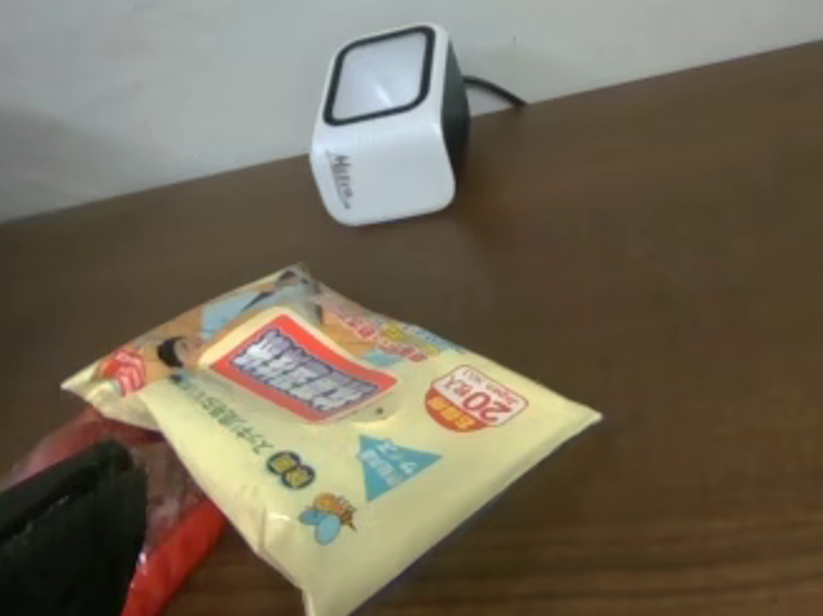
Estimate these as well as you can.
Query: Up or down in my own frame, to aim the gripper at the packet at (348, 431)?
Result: In gripper coordinates, pointing straight at the packet at (348, 431) requires the gripper to move down.
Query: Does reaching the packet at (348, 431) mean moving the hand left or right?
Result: To line up with the packet at (348, 431), the gripper must shift left.
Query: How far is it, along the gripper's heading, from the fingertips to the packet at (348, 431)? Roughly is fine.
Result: Depth-wise, along the approach, the packet at (348, 431) lies in front of the fingers by 17 centimeters.
